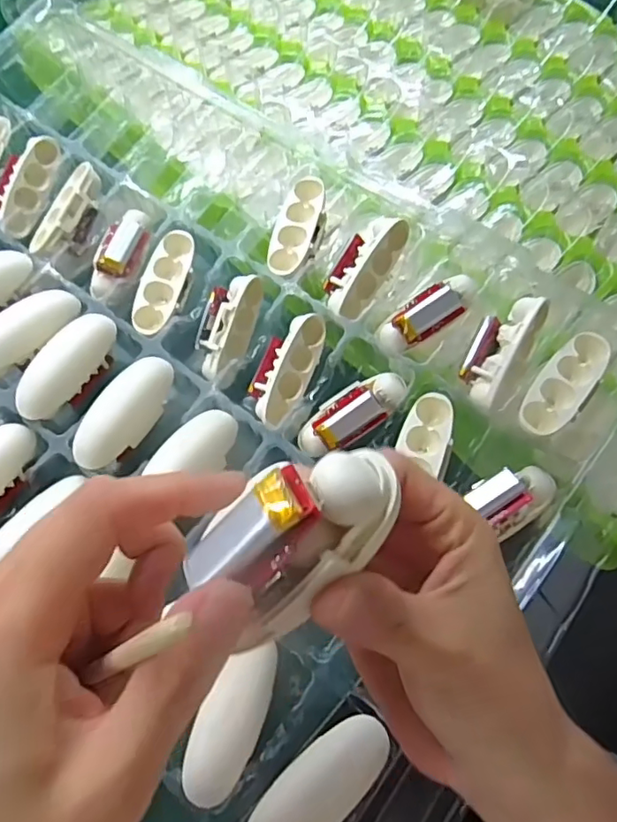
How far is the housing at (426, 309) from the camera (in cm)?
30.0
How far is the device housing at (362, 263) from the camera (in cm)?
31.9
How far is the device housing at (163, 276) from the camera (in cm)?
33.1
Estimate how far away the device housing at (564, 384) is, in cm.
27.9
